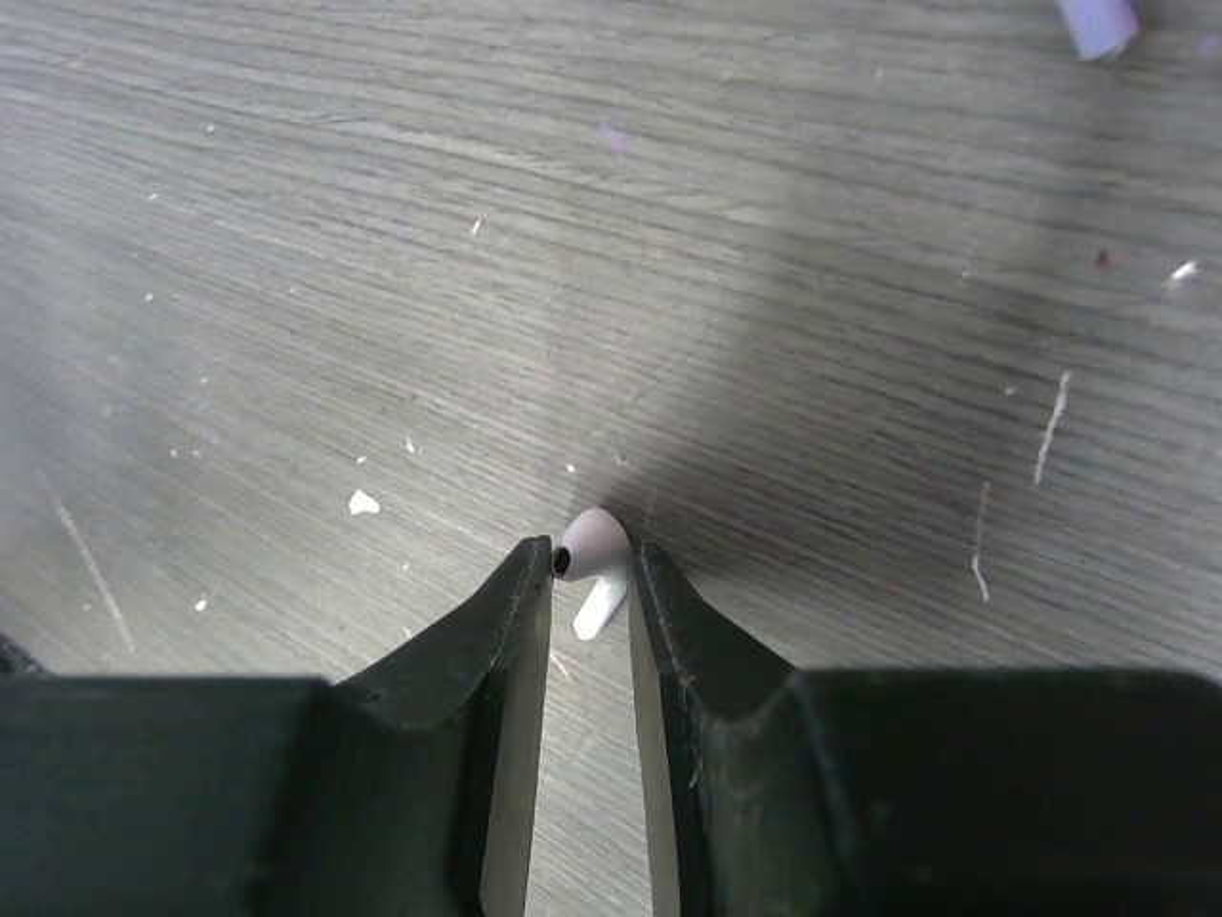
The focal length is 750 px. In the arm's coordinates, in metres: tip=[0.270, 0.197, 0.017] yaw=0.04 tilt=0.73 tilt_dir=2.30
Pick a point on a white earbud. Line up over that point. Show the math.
White earbud: at (592, 549)
Spot straight below the gripper: (589, 556)
Offset right in the image ≈ 0.001 m
Offset up in the image ≈ 0.002 m
Image right, in the arm's axes = (cos(yaw), sin(yaw)) = (cos(0.04), sin(0.04)) = (0.999, 0.040)
Image up, in the arm's axes = (-sin(yaw), cos(yaw)) = (-0.040, 0.999)
Move = offset right · image right + offset up · image up = 0.001 · (0.999, 0.040) + 0.002 · (-0.040, 0.999) = (0.001, 0.002) m
Goal = tip + move = (0.270, 0.197) + (0.001, 0.002) = (0.271, 0.199) m
Distance to move = √(0.001² + 0.002²) = 0.002 m
Lined up to begin with (within 0.02 m)? 0.002 < 0.02, so yes
